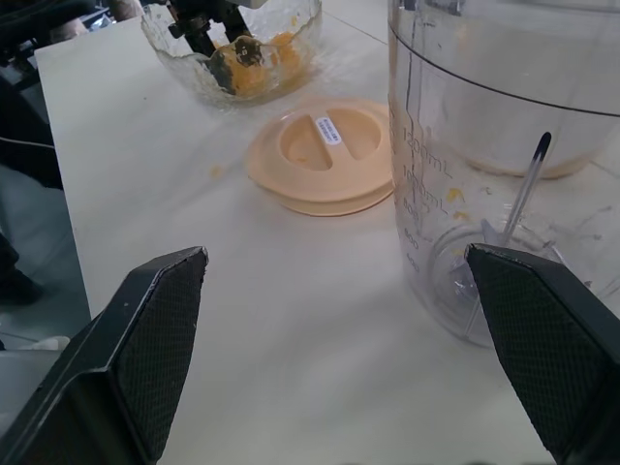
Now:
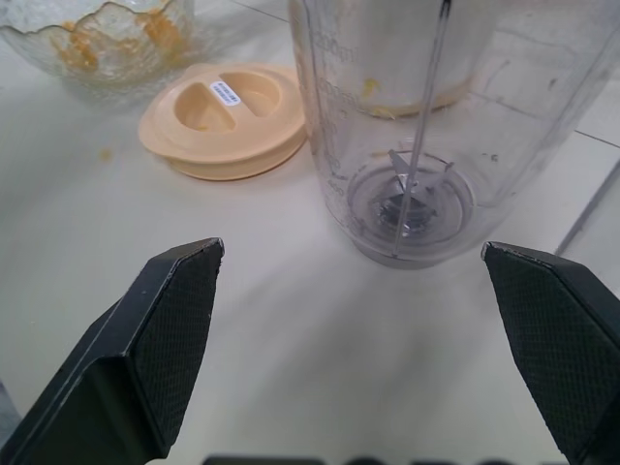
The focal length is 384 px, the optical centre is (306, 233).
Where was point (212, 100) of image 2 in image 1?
[315, 135]
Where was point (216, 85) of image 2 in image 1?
[321, 121]
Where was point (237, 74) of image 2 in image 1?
[345, 110]
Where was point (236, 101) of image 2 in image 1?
[337, 140]
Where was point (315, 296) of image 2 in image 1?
[370, 357]
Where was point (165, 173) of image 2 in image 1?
[261, 199]
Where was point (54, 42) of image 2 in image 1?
[194, 66]
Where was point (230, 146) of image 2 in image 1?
[323, 185]
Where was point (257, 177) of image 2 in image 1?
[343, 219]
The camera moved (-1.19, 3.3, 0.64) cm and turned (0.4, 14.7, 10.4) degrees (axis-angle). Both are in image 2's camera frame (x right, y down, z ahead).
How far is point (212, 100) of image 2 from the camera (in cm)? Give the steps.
In image 1: (315, 135)
Lens distortion: small
With the camera's turn undone = (315, 135) rotated by (-0.4, -14.7, -10.4) degrees = (197, 144)
Shift in y = 144 - 100 = 44 px
Pixels from centre = 144 - 233 = -89 px
Depth = (focal length * move down - pixels from centre * move ahead) / shift = (384 * 3.3 - (-89) * 0.64) / 44 = (1267.2 - (-56.96)) / 44 = 1324.16 / 44 = 30.1 cm
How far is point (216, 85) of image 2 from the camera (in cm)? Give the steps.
In image 1: (321, 121)
Lens distortion: small
With the camera's turn undone = (321, 121) rotated by (-0.4, -14.7, -10.4) degrees = (201, 129)
Shift in y = 129 - 85 = 44 px
Pixels from centre = 129 - 233 = -104 px
Depth = (focal length * move down - pixels from centre * move ahead) / shift = (384 * 3.3 - (-104) * 0.64) / 44 = (1267.2 - (-66.56)) / 44 = 1333.76 / 44 = 30.3 cm
